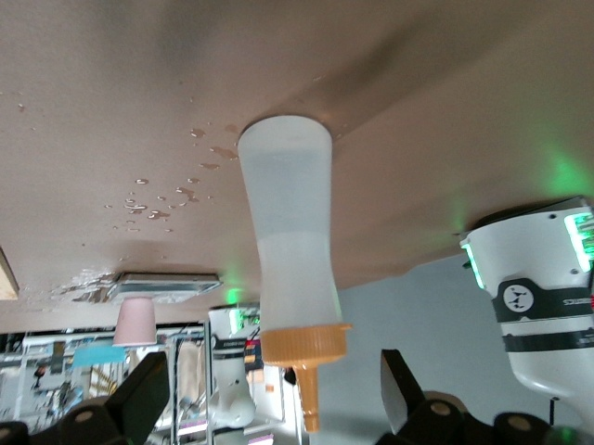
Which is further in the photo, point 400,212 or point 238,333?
point 238,333

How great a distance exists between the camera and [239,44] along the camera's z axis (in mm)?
182

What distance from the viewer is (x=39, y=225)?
15.49 inches

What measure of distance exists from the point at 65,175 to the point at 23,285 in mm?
541

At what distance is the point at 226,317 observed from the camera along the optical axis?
128.9 centimetres

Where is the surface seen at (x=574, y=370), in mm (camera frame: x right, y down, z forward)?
(344, 183, 444)

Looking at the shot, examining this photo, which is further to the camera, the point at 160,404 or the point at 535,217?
the point at 535,217

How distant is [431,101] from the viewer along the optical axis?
9.63 inches

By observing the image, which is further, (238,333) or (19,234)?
(238,333)

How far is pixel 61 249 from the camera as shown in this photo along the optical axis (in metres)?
0.490

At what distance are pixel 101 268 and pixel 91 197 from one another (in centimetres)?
32.5

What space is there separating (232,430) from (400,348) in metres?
0.831

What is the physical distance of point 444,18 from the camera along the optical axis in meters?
0.178

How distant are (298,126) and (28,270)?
22.61 inches

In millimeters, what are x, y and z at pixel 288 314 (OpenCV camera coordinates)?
(-6, 53, 209)

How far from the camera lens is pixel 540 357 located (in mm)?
461

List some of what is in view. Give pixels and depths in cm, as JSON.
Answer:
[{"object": "sauce", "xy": [289, 269], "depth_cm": 21.7}]

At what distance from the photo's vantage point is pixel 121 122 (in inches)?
9.22
